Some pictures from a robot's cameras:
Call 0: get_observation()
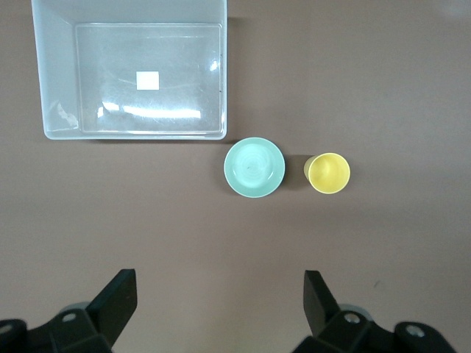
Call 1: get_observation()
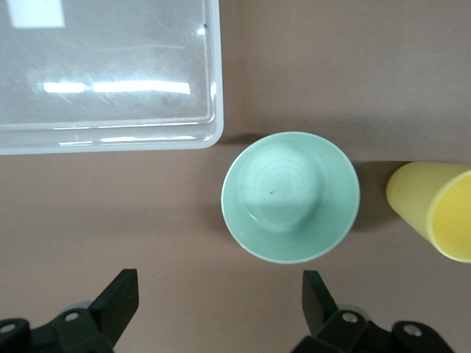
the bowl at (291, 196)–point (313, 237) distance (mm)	46
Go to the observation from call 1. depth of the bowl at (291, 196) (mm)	291
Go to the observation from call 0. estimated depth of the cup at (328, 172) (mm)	573
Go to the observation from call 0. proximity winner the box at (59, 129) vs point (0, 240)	box at (59, 129)
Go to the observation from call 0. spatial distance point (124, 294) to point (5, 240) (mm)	669
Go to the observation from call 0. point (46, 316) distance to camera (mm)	646
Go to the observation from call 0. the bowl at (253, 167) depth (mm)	602
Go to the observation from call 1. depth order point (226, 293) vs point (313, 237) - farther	point (226, 293)
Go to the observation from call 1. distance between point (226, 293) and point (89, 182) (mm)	187
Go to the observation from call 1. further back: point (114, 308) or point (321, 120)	point (321, 120)
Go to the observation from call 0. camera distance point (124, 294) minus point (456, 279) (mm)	-506
